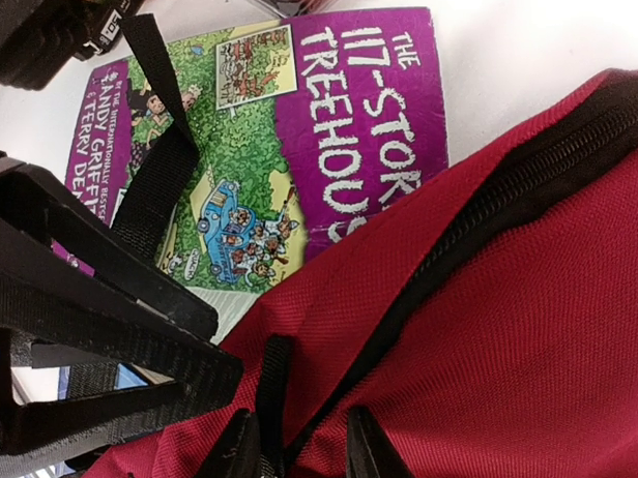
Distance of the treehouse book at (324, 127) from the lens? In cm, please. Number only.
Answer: 13.6
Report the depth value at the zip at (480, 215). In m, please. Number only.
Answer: 0.093
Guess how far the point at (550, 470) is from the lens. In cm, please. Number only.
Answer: 8.4
